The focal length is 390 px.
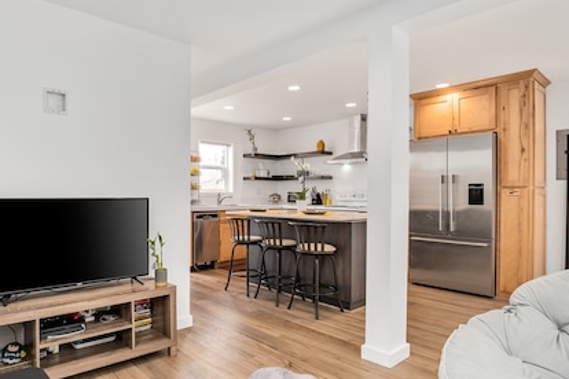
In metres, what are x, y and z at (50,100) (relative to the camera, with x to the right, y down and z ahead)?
(-1.67, -0.63, 2.65)

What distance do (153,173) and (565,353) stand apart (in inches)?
112

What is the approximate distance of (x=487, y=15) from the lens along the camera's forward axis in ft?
10.6

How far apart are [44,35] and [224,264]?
15.2ft

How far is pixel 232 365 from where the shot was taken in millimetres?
2709

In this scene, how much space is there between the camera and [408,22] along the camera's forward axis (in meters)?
2.82

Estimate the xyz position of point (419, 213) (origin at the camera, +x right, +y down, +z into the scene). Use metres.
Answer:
(1.71, 0.32, 5.35)

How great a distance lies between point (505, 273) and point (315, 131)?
4.22 meters

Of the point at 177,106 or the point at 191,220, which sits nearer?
the point at 177,106

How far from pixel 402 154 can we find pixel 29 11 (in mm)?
2791

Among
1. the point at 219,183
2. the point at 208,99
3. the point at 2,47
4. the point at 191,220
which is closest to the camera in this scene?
the point at 2,47

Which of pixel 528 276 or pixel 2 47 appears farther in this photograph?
pixel 528 276

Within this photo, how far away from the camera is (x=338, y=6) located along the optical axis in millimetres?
2944

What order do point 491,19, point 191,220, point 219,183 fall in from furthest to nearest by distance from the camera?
1. point 219,183
2. point 191,220
3. point 491,19

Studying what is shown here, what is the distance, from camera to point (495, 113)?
5039 mm

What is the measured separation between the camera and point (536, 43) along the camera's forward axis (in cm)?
384

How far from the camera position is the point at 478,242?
493 cm

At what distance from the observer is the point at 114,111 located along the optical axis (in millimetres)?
2972

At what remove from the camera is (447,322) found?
3.90 m

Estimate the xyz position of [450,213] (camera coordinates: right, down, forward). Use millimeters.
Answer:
(1992, 300, 5112)

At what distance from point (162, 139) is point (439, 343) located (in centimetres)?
281

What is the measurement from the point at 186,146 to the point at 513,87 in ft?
12.6
